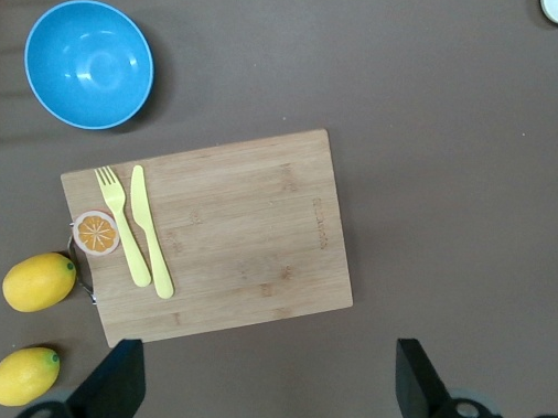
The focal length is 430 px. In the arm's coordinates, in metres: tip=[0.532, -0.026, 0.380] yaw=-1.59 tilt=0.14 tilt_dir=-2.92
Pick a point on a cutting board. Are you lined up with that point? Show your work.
Cutting board: at (246, 215)
Going straight down, the gripper lands at: (279, 171)
Offset right in the picture: about -0.043 m
Offset up in the picture: about -0.055 m
Picture right, in the arm's axes = (cos(yaw), sin(yaw)) = (cos(-1.59), sin(-1.59)) = (-0.019, -1.000)
Picture up, in the arm's axes = (-sin(yaw), cos(yaw)) = (1.000, -0.019)
Move = offset right * picture right + offset up * picture up = -0.043 * (-0.019, -1.000) + (-0.055) * (1.000, -0.019) = (-0.054, 0.044) m
New position = tip + move = (0.532, -0.026) + (-0.054, 0.044) = (0.478, 0.018) m
Distance to move = sqrt((-0.054)^2 + 0.044^2) = 0.070 m
Lined up (within 0.02 m)? 0.070 >= 0.02, so no
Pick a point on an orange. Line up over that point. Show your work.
Orange: at (94, 231)
Going straight down, the gripper lands at: (279, 171)
Offset right in the picture: about -0.231 m
Offset up in the picture: about -0.067 m
Picture right, in the arm's axes = (cos(yaw), sin(yaw)) = (cos(-1.59), sin(-1.59)) = (-0.019, -1.000)
Picture up, in the arm's axes = (-sin(yaw), cos(yaw)) = (1.000, -0.019)
Move = offset right * picture right + offset up * picture up = -0.231 * (-0.019, -1.000) + (-0.067) * (1.000, -0.019) = (-0.063, 0.232) m
New position = tip + move = (0.532, -0.026) + (-0.063, 0.232) = (0.469, 0.206) m
Distance to move = sqrt((-0.063)^2 + 0.232^2) = 0.240 m
Lined up already (within 0.02 m)? 0.240 >= 0.02, so no
